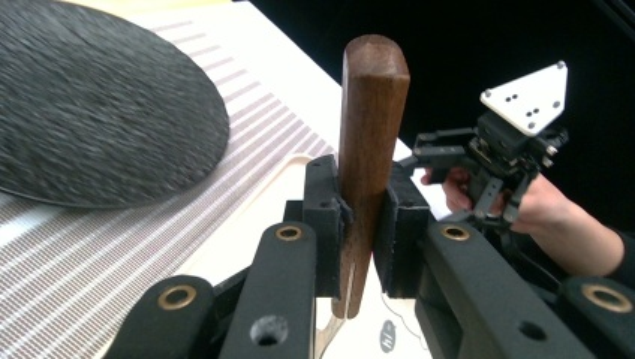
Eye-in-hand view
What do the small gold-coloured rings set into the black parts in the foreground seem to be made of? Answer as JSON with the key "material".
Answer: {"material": "metal"}
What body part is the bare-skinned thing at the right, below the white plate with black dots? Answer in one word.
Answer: Hand
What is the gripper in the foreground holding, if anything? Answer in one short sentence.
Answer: It is holding a brown wooden handle upright between its jaws.
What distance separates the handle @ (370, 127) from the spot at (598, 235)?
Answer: 0.450m
